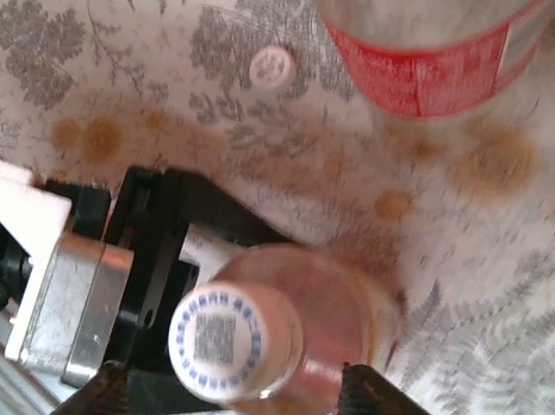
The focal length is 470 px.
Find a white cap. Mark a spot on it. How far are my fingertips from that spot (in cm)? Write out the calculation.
Where the fingertips would meet: at (234, 390), depth ≈ 9.6 cm
White cap: at (235, 344), depth ≈ 11.5 cm
Forward = object depth - fingertip depth = 11.5 - 9.6 = 1.9 cm
Right of the fingertips ≈ 0.1 cm
Down from the fingertips ≈ -0.5 cm
Straight-line distance = √(forward² + right² + down²) = √(1.9² + 0.1² + (-0.5)²) = 2.0 cm
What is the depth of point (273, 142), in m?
0.315
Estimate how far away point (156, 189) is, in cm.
20.6
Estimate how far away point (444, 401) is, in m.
0.261
